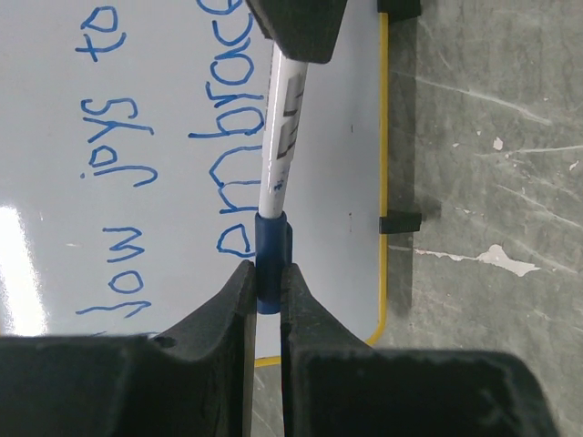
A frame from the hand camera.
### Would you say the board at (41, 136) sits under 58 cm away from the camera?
Yes.

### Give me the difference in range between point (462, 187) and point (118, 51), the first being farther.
Close to 4.5 cm.

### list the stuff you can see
A whiteboard with a yellow edge and blue handwriting, a white and blue marker, black gripper parts and a grey surface.

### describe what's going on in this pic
Black gripper fingers hold a white marker by its blue end over a whiteboard with blue handwriting, which lies on a scuffed grey surface.

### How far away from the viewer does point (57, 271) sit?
Point (57, 271) sits about 25.4 cm away.

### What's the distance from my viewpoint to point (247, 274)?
12.0 cm or so.

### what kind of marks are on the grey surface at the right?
pale scratches and white patches

